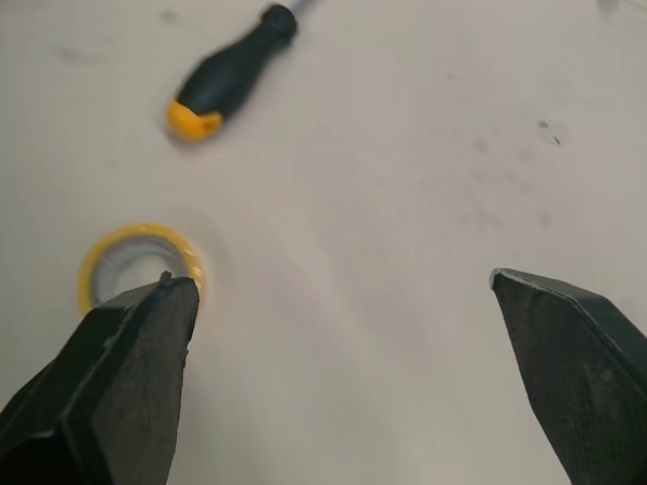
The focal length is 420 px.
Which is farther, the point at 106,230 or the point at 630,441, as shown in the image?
the point at 106,230

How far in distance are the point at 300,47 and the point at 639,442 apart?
0.23 meters

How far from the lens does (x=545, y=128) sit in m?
0.24

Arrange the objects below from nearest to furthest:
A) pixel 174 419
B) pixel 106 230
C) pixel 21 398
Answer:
pixel 21 398
pixel 174 419
pixel 106 230

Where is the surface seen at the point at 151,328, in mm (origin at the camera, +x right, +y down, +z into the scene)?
(-29, 15, 72)

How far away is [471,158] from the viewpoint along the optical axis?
0.753ft

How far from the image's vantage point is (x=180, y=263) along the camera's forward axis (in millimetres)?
183

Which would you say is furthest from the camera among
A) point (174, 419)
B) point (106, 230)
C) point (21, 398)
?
point (106, 230)

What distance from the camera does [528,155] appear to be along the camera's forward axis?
0.24 metres

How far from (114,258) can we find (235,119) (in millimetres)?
89

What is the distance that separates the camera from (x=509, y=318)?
3.69 inches

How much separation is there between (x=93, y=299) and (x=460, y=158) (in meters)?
0.19

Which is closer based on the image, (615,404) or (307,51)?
(615,404)

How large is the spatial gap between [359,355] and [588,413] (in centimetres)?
12.0

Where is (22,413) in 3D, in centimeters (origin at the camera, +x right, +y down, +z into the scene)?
(-4.0, 2.3, 5.6)

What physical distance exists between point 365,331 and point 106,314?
0.434ft

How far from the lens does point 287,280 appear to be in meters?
0.19

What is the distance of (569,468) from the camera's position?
0.235 ft

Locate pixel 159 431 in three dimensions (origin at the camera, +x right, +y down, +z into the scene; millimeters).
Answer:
(-28, 32, 72)

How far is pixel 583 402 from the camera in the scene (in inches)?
2.67

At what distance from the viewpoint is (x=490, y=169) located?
0.23m
